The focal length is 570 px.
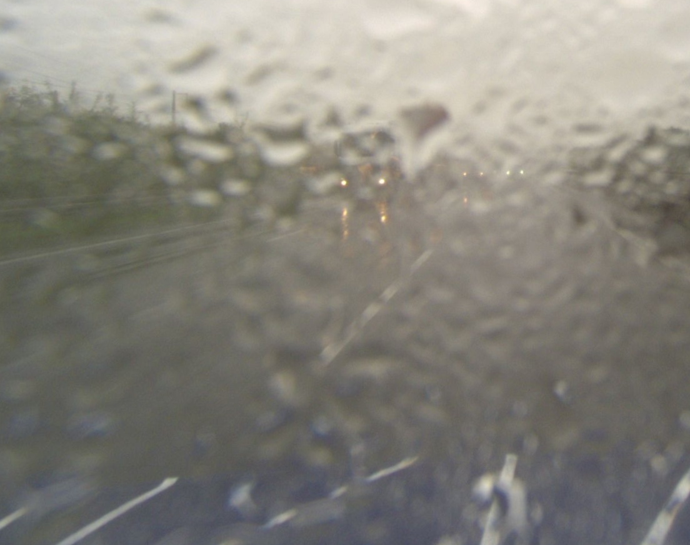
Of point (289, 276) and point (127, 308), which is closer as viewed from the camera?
point (127, 308)

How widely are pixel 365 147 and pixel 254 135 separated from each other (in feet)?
64.9

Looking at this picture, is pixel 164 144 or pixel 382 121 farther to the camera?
pixel 164 144

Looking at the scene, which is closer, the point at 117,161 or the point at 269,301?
the point at 269,301

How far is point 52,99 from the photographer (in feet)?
99.4

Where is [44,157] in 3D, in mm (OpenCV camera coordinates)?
(-10672, -4638, 25380)

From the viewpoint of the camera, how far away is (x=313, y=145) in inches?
2343

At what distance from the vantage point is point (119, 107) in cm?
3322

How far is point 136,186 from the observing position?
25.9 meters

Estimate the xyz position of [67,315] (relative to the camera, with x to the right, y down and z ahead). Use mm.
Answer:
(-2928, 386, 7894)

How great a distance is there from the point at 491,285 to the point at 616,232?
22.0ft

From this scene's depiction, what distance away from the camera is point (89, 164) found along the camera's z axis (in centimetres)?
2581

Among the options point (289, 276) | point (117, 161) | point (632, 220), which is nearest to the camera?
point (289, 276)

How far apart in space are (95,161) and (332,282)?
20178 millimetres

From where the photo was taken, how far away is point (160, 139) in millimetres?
33910

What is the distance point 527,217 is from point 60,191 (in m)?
22.4

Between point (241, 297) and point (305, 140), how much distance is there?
5160 cm

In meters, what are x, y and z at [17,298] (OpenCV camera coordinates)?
(-4.08, 0.21, 9.44)

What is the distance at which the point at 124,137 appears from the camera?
30.9 m

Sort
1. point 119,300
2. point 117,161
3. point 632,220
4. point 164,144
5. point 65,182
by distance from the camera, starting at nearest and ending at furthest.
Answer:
point 119,300
point 632,220
point 65,182
point 117,161
point 164,144

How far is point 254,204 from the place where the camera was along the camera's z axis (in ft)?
92.7

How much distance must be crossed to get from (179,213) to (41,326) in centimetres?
1609

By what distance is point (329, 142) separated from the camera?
214ft
